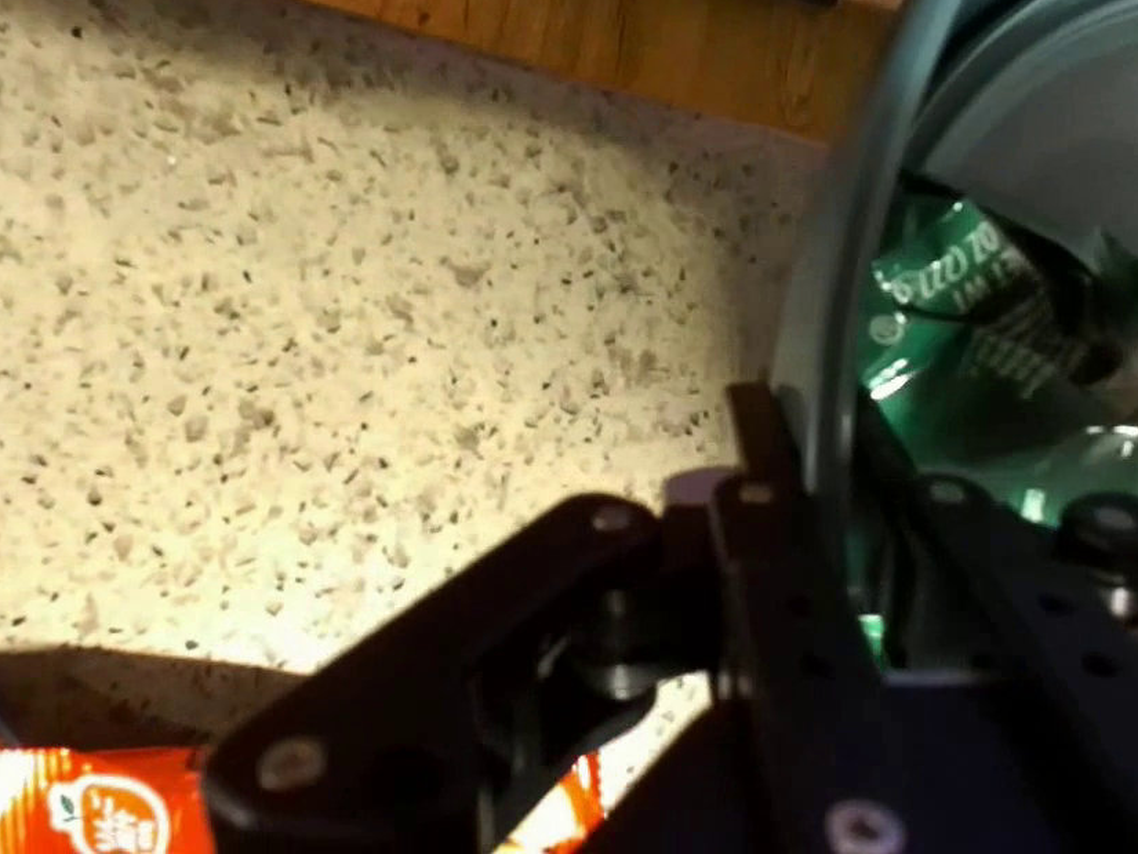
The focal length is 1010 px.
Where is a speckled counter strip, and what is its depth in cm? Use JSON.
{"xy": [237, 290], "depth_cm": 22.6}
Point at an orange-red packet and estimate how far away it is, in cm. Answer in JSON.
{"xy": [54, 800], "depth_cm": 20.2}
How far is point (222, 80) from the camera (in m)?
0.224
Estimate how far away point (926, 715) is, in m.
0.092
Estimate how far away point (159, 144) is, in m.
0.221
